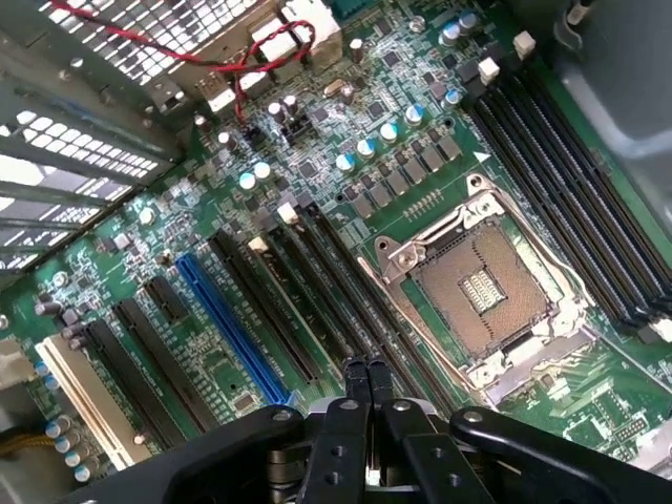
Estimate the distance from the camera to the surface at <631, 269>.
20.0 centimetres

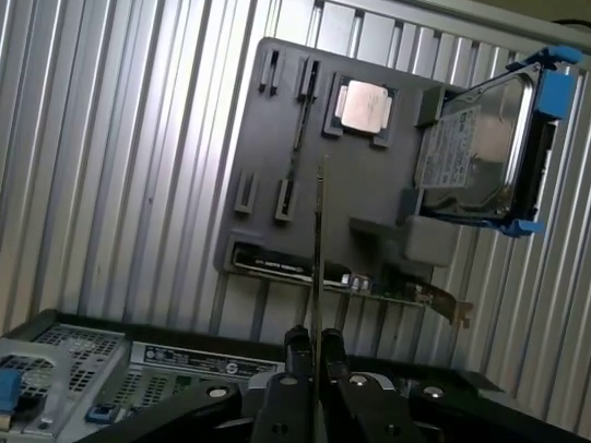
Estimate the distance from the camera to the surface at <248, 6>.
38.5 centimetres

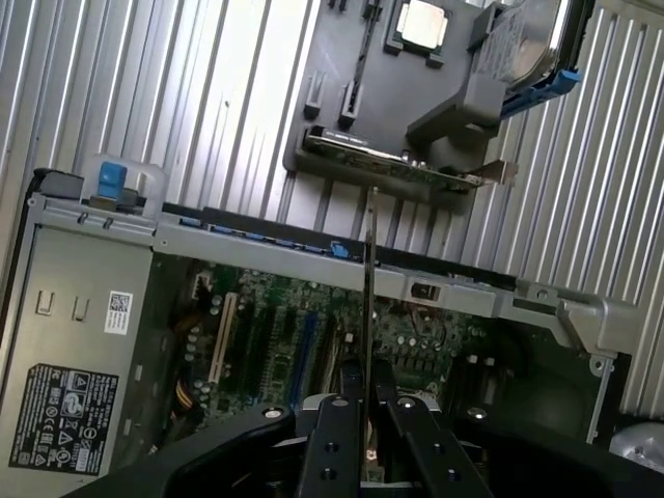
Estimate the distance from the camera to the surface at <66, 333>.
23.8 centimetres

